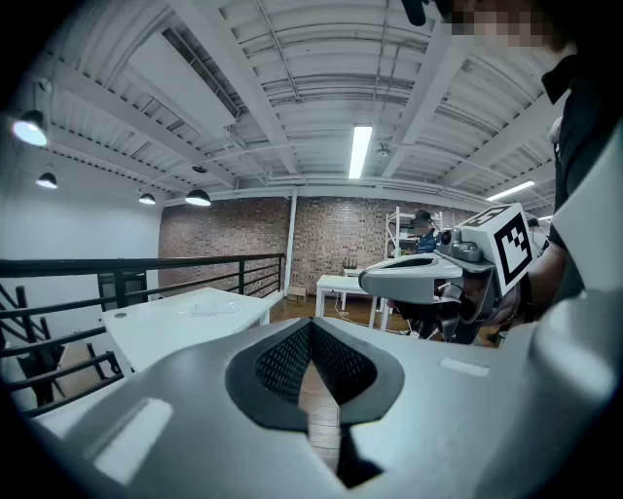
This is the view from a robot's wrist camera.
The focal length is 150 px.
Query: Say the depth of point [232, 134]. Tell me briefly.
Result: About 1.88 m from the camera.
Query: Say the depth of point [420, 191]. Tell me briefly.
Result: About 2.95 m from the camera.
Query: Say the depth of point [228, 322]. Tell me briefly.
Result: About 0.62 m from the camera.
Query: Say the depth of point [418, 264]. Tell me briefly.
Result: About 0.15 m from the camera.
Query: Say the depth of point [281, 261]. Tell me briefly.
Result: About 3.47 m from the camera.
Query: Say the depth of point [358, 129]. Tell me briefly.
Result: About 1.28 m from the camera.
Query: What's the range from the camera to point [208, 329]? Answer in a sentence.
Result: It's 0.51 m away.
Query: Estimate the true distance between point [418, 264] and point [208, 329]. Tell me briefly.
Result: Roughly 0.75 m in a straight line.
